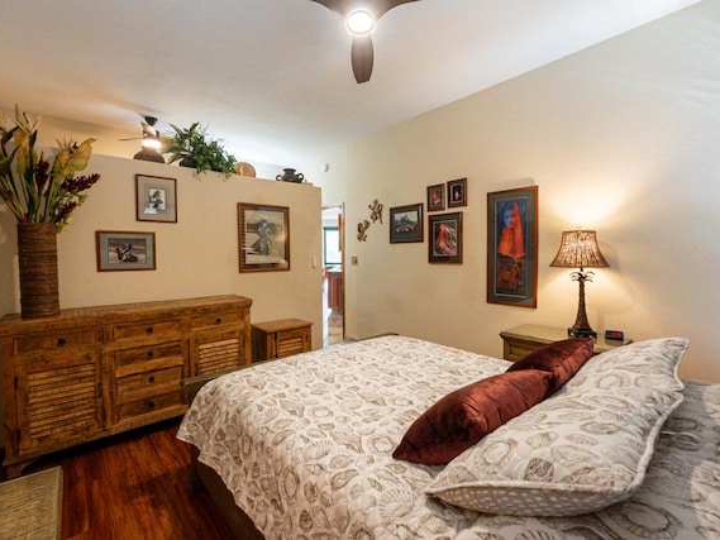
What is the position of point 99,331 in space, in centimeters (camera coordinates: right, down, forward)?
(-172, 41, 213)

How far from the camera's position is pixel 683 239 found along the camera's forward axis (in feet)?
6.94

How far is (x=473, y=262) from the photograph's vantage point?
3.26 metres

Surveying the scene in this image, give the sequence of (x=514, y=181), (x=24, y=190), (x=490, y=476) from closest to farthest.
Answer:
(x=490, y=476) → (x=24, y=190) → (x=514, y=181)

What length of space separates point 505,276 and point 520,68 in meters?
1.76

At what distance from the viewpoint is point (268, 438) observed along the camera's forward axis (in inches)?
44.6

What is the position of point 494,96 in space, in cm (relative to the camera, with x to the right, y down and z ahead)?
(123, -159, 301)

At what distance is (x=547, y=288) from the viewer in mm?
2752

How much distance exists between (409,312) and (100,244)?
10.0 ft

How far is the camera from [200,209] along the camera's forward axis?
3029mm

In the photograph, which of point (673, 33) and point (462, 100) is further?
point (462, 100)

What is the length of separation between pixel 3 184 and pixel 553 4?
347 cm

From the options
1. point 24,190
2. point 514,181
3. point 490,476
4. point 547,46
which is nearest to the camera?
point 490,476

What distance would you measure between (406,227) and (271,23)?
2.38m

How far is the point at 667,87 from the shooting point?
7.02 feet

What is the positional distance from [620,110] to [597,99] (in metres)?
0.19

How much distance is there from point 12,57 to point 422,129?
3.53m

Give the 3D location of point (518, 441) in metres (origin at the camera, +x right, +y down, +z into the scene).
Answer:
(0.37, 0.40, 0.76)

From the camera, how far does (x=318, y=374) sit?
1615mm

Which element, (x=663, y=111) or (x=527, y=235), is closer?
(x=663, y=111)

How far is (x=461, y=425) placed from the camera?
920mm

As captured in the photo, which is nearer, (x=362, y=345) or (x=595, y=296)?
(x=362, y=345)

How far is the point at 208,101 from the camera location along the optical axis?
3177mm
